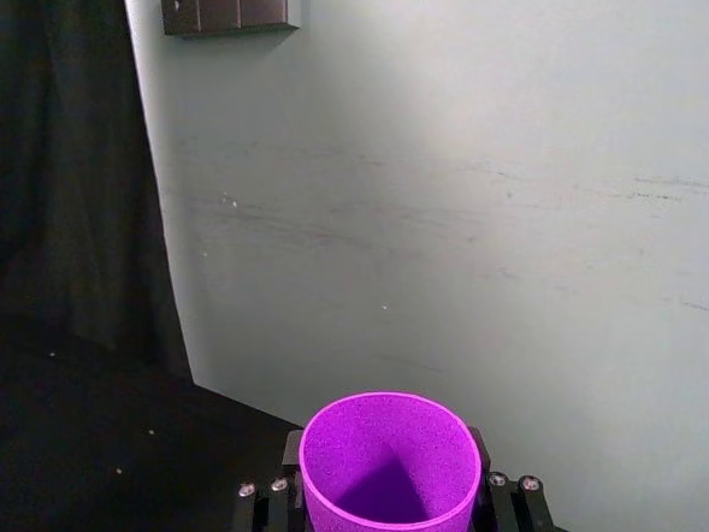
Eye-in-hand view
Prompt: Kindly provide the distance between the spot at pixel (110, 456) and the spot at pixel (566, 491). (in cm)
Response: ~65.1 cm.

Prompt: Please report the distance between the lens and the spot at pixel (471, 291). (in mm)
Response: ~716 mm.

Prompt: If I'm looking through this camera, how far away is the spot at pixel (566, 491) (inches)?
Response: ~28.7 in.

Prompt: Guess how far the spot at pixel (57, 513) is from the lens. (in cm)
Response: ~42.0 cm.

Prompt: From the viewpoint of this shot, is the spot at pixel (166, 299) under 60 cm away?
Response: No.

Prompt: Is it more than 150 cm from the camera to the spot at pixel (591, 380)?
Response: No.

